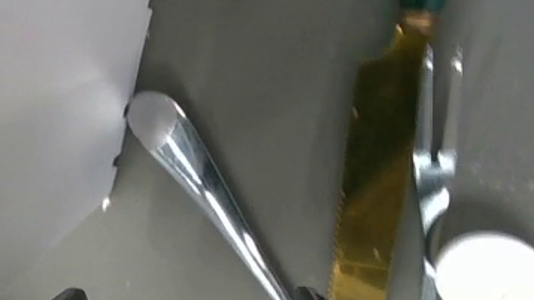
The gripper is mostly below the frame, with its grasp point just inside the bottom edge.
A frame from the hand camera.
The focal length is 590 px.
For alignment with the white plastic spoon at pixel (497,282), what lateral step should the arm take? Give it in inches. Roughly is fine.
3 inches to the right
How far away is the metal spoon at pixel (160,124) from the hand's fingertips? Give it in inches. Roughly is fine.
2 inches
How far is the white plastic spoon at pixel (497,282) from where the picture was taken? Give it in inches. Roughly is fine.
6 inches
